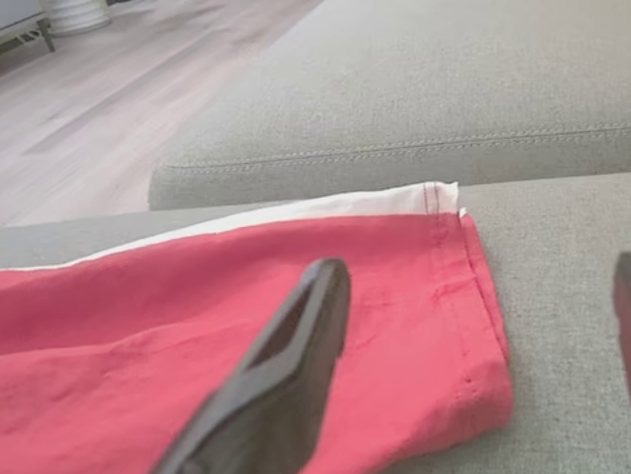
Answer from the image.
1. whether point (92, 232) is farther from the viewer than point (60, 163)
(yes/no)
No.
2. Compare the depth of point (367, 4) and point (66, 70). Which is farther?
Point (66, 70).
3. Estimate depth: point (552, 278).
27.7 cm.
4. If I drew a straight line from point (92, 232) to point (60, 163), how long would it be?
143.7 cm.
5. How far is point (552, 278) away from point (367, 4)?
75.5 cm.
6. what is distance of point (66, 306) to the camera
29.7 cm.
